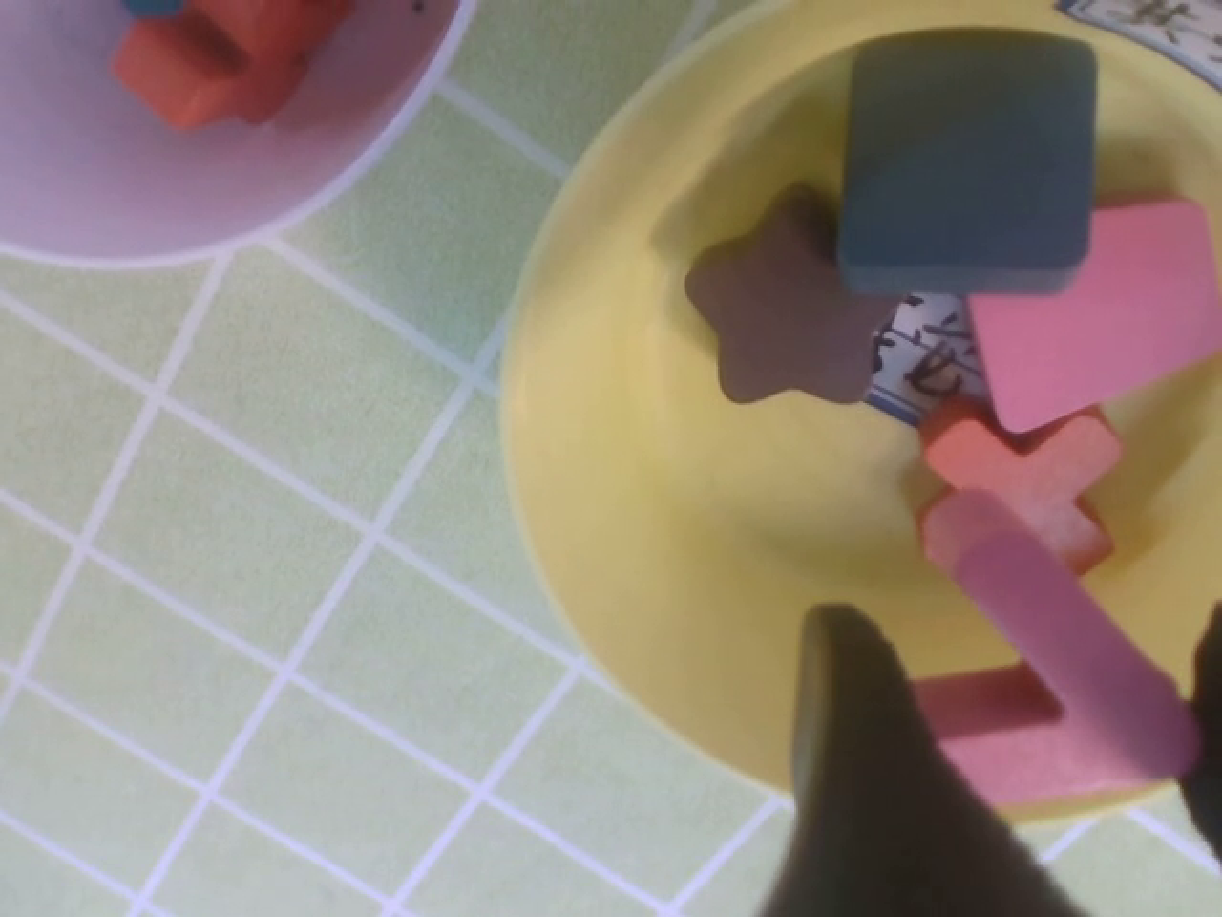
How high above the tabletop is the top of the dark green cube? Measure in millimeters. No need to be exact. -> 28 millimeters
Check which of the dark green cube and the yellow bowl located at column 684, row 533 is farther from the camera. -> The yellow bowl
